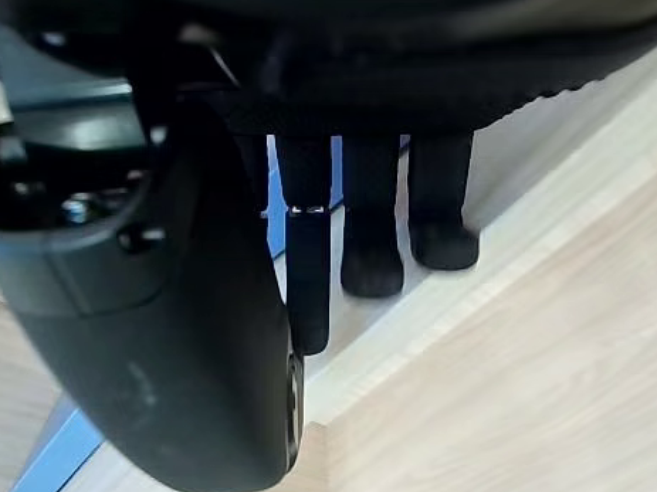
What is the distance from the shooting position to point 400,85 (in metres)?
0.061

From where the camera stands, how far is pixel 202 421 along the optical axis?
0.197ft

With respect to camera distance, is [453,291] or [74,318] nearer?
[74,318]

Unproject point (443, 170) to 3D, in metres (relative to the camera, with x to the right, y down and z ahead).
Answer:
(0.029, -0.019, 0.108)

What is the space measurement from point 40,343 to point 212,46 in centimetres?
4.0

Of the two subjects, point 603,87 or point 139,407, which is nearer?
point 139,407

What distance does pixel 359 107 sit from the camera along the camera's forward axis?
0.067m

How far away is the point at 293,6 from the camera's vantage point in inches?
1.81

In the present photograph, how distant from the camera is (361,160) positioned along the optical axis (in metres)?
0.119

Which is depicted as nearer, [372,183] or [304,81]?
[304,81]

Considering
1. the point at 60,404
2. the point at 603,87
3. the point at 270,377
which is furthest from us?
the point at 60,404

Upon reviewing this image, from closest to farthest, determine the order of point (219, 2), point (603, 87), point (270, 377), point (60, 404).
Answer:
1. point (219, 2)
2. point (270, 377)
3. point (603, 87)
4. point (60, 404)

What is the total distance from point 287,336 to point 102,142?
0.044 m

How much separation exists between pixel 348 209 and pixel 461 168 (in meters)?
0.035

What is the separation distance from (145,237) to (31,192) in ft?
0.046

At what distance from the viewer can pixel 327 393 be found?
0.137 m

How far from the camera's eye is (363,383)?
13.5 centimetres

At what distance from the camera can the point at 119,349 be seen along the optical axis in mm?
51

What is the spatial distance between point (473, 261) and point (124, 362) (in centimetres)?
8.9

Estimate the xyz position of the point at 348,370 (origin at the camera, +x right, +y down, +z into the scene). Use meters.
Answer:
(0.006, 0.039, 0.133)

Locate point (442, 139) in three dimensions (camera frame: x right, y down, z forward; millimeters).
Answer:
(28, -26, 105)

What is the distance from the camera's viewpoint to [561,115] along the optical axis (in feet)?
0.366

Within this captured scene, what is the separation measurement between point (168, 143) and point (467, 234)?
0.084 metres
